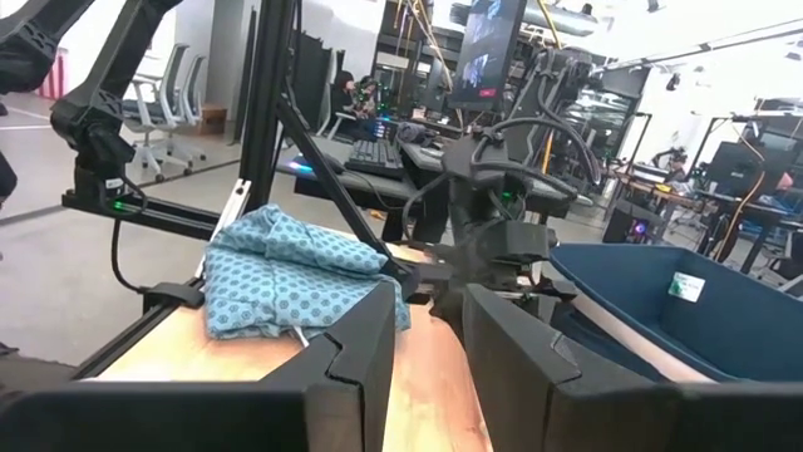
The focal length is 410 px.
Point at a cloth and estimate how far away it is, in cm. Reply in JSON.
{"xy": [291, 274], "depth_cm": 46.8}
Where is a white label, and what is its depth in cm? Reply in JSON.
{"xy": [686, 284], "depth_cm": 60.1}
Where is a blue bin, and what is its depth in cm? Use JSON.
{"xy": [732, 333], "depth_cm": 55.1}
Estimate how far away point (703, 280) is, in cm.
59.0
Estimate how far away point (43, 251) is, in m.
1.967
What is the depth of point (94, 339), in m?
1.498
